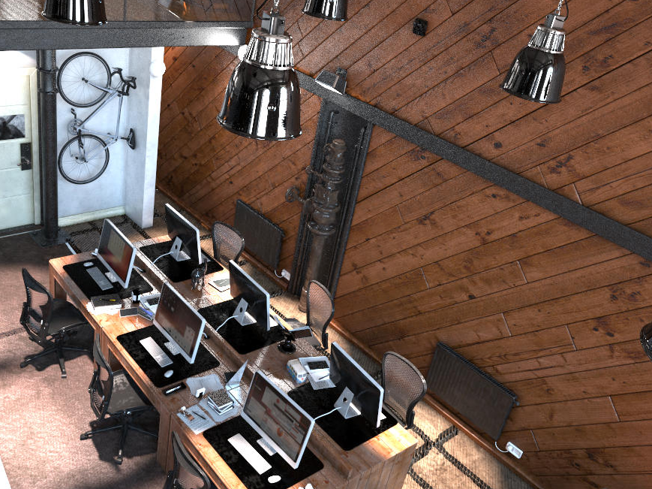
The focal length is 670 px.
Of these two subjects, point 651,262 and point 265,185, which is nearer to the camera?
point 651,262

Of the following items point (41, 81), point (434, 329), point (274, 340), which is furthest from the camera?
point (41, 81)

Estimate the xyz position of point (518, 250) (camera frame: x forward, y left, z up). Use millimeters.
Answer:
(6380, -1828, -57)

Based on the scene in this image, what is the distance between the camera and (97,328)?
21.9 ft

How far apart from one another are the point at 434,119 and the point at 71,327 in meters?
4.27

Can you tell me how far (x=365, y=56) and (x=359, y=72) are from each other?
0.19m

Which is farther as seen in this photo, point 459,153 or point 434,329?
point 434,329

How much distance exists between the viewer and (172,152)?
1054 cm

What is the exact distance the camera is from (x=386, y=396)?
22.2 ft

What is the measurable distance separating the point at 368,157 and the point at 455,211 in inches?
50.5

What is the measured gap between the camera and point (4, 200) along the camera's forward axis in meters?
8.90

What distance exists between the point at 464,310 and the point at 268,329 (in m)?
2.05

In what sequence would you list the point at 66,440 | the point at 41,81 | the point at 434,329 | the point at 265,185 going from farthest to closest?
the point at 265,185
the point at 41,81
the point at 434,329
the point at 66,440

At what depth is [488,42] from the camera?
6.13 m

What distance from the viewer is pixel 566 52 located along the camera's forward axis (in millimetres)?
5631

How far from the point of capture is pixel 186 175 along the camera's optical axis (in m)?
10.4

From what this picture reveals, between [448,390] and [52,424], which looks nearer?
[52,424]

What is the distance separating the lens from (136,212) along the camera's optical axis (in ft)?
32.3

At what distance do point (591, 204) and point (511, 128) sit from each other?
1007 millimetres

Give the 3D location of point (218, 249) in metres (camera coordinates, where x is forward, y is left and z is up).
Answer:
(8.34, 1.35, -0.07)

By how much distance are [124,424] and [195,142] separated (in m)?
4.91

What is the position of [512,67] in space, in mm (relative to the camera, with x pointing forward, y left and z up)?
(4800, -1339, 1265)

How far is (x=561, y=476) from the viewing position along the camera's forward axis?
21.6 feet
